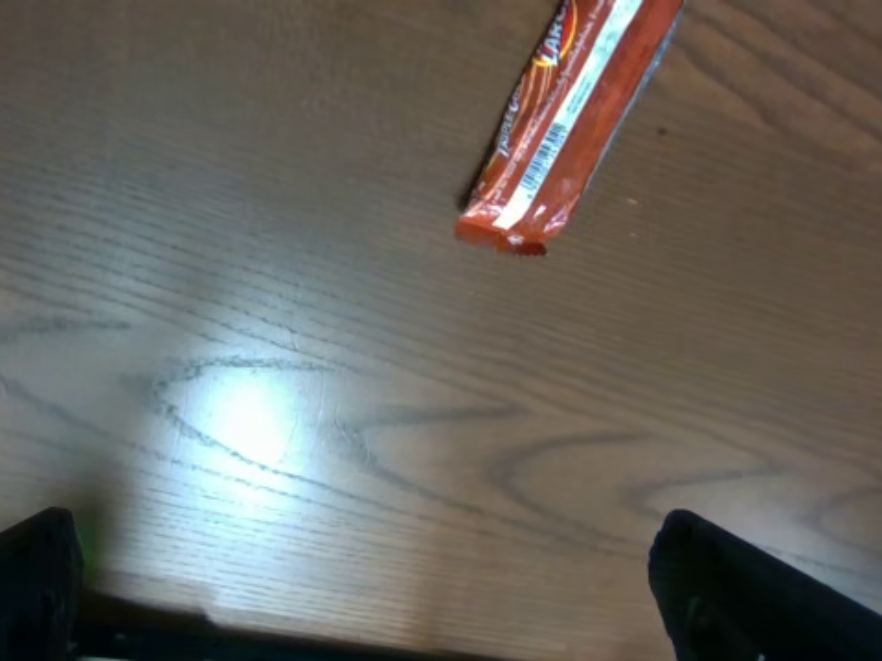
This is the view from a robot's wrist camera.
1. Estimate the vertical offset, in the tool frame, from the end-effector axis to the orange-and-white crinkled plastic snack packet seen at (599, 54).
67mm up
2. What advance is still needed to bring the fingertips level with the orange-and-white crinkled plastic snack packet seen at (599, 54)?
roughly 209mm
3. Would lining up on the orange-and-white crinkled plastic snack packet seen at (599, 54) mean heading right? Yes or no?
yes
